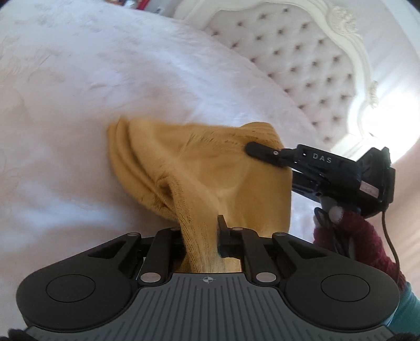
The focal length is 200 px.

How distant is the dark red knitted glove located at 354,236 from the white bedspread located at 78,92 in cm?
37.9

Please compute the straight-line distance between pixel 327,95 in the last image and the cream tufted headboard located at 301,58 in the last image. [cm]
30.3

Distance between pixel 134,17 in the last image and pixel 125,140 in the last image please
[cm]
64.8

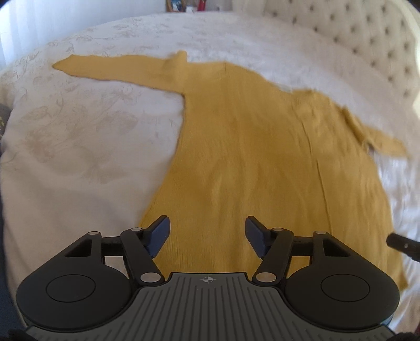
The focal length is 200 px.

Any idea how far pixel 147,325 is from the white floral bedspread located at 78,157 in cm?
21.7

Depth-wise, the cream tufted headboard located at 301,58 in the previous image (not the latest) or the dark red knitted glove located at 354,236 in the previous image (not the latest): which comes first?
dark red knitted glove

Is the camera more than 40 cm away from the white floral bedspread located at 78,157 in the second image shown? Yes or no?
no

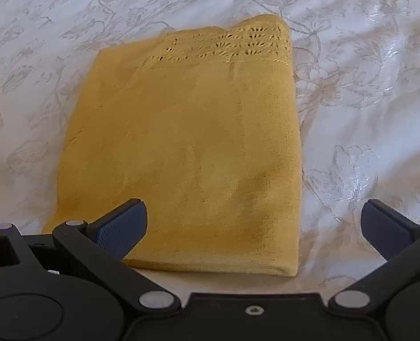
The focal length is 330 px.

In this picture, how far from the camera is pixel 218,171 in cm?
24.7

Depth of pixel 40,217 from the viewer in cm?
27.3

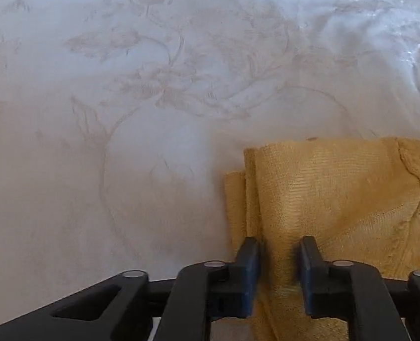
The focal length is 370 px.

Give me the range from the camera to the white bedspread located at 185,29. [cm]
22.9

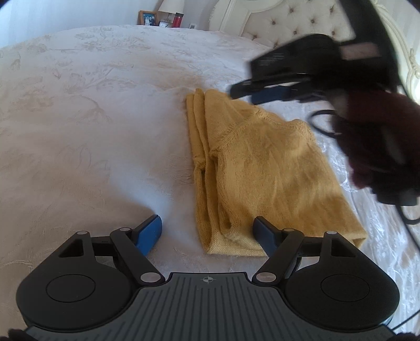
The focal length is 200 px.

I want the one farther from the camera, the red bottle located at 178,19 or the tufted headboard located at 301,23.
red bottle

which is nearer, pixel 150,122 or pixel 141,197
pixel 141,197

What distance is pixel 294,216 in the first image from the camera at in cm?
40.0

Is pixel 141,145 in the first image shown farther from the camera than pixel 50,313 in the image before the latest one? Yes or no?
yes

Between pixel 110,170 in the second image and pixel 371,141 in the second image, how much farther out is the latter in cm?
14.6

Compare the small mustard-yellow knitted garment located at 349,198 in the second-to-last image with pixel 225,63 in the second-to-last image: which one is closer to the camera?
small mustard-yellow knitted garment located at 349,198 in the second-to-last image

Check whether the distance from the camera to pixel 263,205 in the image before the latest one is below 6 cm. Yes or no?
no

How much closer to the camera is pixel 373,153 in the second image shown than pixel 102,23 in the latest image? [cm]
52.7

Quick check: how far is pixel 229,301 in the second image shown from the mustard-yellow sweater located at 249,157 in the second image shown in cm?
20.5

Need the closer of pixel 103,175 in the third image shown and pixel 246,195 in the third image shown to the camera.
pixel 246,195 in the third image shown

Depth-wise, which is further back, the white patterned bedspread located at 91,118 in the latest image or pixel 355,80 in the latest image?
white patterned bedspread located at 91,118 in the latest image

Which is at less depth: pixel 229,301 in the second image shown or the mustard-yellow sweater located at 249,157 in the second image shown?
pixel 229,301 in the second image shown

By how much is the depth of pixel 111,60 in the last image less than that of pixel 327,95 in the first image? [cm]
75.0

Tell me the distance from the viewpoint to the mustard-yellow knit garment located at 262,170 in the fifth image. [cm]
16.6

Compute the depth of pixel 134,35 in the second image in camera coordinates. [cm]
47.1

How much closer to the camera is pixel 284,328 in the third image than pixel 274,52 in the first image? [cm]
95.6

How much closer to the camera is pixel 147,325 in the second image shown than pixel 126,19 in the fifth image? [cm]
94.9

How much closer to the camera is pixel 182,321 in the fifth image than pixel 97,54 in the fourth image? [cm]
15.6

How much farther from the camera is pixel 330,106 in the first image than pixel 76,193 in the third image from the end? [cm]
79.9

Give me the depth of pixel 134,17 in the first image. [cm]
49.7

